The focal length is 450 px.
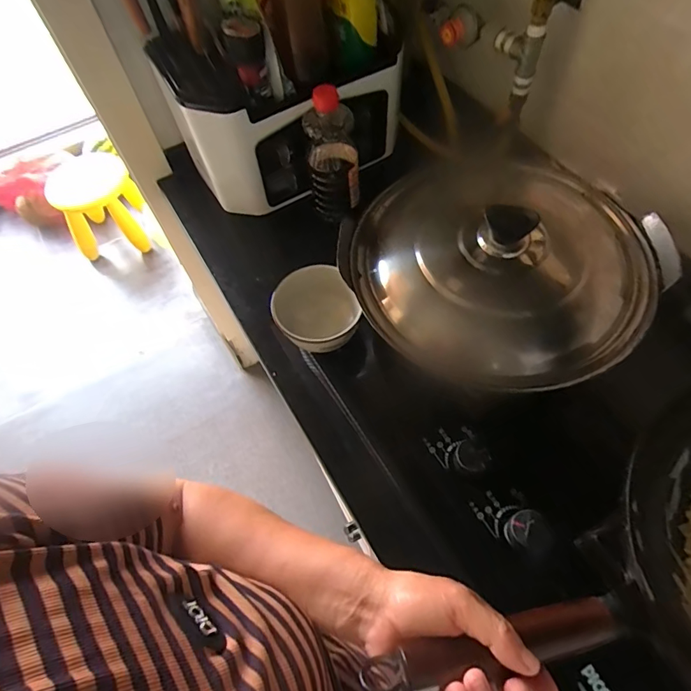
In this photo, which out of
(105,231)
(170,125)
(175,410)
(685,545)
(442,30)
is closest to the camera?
(685,545)

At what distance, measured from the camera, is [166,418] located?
142.8 cm

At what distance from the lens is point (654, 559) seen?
415mm

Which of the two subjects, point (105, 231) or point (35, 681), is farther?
point (105, 231)

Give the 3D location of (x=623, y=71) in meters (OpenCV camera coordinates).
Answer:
(0.383, -0.378, 0.625)

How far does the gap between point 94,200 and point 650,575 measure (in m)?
1.767

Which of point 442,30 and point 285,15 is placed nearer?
point 285,15

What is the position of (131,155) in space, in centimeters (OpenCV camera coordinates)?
(-39.8, -35.3, 84.2)

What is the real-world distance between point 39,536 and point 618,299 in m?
0.554

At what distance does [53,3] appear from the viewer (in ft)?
1.927

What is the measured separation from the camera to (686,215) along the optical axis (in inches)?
25.11

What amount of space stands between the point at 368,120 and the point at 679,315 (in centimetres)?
63.0

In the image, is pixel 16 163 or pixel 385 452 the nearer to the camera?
pixel 385 452

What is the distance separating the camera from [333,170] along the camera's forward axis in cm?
70.1

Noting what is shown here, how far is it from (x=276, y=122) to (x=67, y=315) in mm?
1545

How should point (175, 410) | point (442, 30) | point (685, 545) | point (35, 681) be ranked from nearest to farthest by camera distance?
point (35, 681), point (685, 545), point (442, 30), point (175, 410)

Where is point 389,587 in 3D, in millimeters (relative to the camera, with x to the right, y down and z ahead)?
(30, 166, 310)

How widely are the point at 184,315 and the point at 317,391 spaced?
1096 millimetres

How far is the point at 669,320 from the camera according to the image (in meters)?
0.785

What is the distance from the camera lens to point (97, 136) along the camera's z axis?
1.775 m

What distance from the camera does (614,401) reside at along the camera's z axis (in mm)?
827

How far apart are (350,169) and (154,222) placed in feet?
4.704

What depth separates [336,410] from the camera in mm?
604
